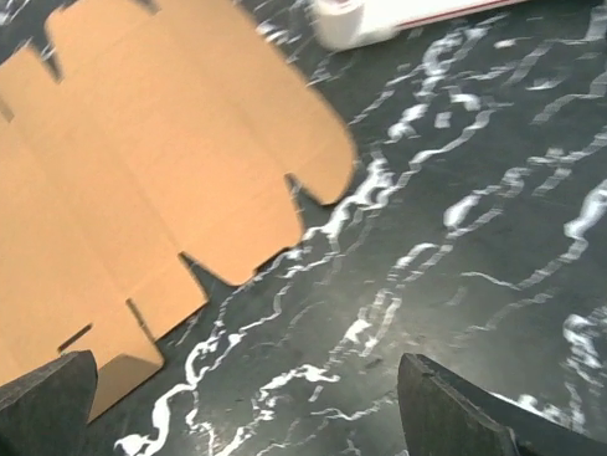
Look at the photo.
How far is the cardboard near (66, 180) from the end effector fingertips? Report lengths in centimetres.
30.5 cm
